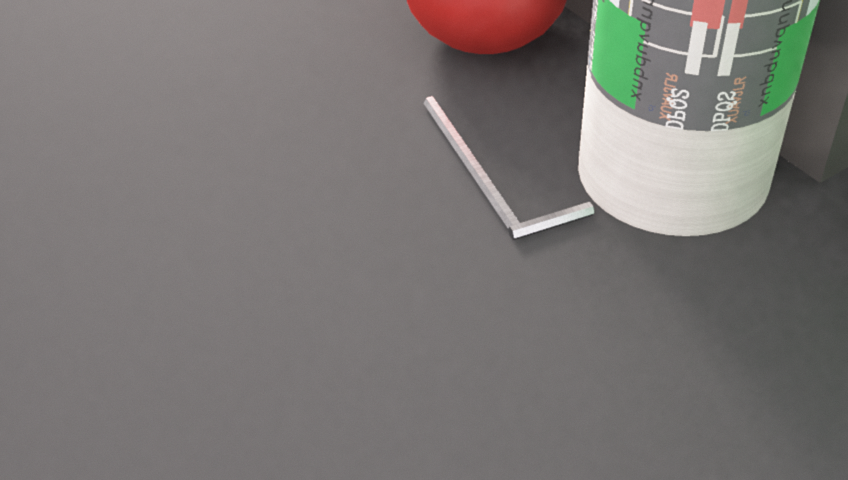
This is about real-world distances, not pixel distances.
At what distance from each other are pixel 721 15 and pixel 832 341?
0.094 metres

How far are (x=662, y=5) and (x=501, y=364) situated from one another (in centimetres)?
10.2

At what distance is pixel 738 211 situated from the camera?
12.52 inches

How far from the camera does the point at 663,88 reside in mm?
286

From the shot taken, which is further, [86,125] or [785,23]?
[86,125]

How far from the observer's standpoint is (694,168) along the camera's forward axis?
30.2 cm

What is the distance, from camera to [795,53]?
0.285 metres

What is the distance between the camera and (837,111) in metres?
0.316

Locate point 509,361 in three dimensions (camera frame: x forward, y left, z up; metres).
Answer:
(0.288, -0.023, -0.033)

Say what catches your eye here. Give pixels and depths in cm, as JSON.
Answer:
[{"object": "hex key", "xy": [492, 191], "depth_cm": 33.1}]

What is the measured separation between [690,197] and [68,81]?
0.224 metres

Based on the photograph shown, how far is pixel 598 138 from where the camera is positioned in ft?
1.039

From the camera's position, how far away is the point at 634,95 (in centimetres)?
29.4

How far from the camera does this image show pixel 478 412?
276 millimetres

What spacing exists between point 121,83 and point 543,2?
153mm

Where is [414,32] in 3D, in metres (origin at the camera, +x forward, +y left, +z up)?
(0.402, 0.004, 0.078)

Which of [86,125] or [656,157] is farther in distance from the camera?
[86,125]

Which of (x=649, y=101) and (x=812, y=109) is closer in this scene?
(x=649, y=101)
